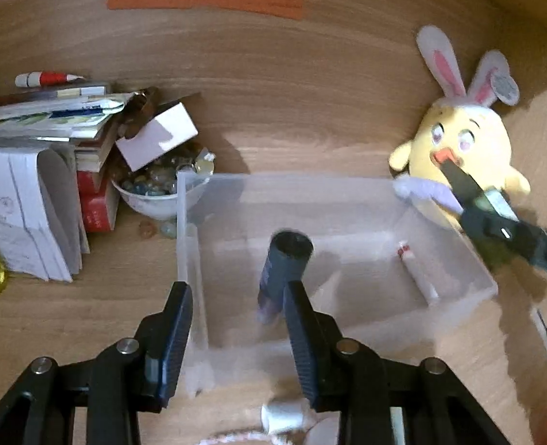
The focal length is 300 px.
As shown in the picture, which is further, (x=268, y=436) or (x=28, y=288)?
(x=28, y=288)

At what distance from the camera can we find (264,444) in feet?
0.528

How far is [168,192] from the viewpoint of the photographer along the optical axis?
26.0 cm

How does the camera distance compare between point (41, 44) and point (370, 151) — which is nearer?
point (41, 44)

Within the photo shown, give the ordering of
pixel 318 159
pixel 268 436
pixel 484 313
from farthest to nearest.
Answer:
1. pixel 318 159
2. pixel 484 313
3. pixel 268 436

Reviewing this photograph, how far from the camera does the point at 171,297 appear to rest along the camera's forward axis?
10.1cm

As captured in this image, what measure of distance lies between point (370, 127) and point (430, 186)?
4.95 inches

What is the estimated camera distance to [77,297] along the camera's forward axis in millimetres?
213

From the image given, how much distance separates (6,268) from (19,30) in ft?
0.832

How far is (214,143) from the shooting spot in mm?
348

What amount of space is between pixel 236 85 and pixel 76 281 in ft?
0.868

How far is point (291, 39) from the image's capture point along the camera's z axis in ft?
0.947

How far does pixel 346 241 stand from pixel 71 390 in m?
0.308

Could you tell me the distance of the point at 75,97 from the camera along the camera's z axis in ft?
0.615

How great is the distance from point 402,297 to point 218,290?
18.4cm

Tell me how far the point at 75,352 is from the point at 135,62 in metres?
0.282

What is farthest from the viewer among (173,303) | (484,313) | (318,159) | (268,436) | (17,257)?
(318,159)

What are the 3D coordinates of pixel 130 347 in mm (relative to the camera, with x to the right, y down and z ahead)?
(-39, 36, 72)

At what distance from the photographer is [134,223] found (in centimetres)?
29.3

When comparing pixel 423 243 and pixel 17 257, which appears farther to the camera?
pixel 423 243

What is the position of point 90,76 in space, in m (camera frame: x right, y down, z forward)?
(-0.191, -0.156, 0.246)

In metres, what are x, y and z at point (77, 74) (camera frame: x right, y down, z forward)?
(-0.205, -0.159, 0.237)

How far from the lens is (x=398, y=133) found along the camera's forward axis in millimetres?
415
